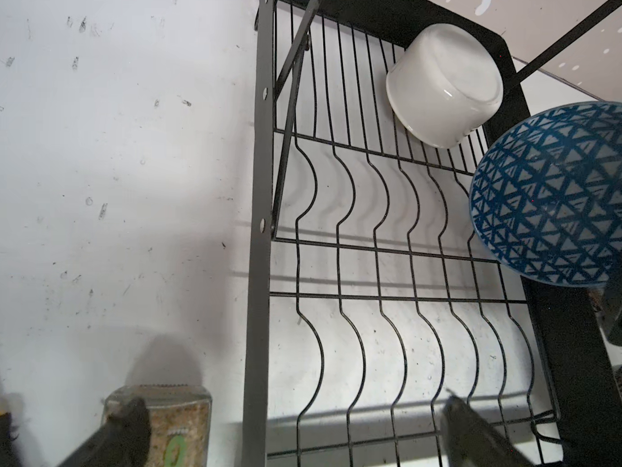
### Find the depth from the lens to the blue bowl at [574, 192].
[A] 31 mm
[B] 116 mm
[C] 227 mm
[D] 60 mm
[C]

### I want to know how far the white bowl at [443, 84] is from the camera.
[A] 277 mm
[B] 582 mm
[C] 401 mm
[A]

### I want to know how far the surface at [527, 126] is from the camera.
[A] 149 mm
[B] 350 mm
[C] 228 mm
[C]

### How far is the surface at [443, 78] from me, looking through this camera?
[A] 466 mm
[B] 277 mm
[B]

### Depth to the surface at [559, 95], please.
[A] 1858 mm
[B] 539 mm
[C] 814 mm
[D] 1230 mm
[B]

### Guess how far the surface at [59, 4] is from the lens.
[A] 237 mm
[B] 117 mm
[A]

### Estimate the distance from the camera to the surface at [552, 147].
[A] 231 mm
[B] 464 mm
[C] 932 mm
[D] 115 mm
[A]

